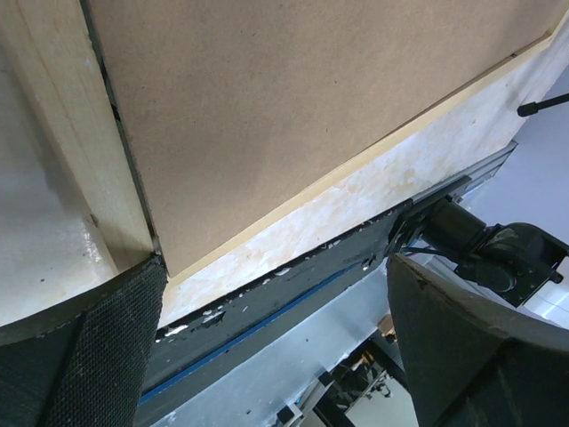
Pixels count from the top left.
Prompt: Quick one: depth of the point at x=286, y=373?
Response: 53.6 cm

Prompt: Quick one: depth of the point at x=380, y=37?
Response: 17.1 cm

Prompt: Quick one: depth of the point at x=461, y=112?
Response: 35.6 cm

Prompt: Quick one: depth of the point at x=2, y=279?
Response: 12.3 cm

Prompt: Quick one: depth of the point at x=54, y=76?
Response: 8.9 cm

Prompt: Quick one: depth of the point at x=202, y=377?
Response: 30.5 cm

